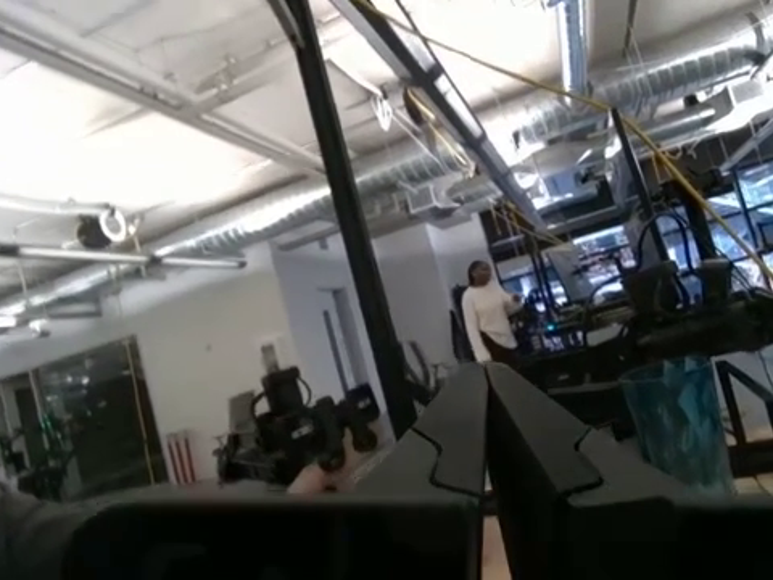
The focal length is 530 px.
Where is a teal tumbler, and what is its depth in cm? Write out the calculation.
Location: (667, 387)
Edge pixels: (638, 438), (721, 423)
Size in pixels = √((721 - 638)² + (438 - 423)²) = 84 px
True size ≈ 7.6 cm
Distance = focal length · true size / size in pixels = 530 · 7.6 / 84 = 48.0 cm
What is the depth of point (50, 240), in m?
4.140
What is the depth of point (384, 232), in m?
5.541
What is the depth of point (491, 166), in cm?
417.1
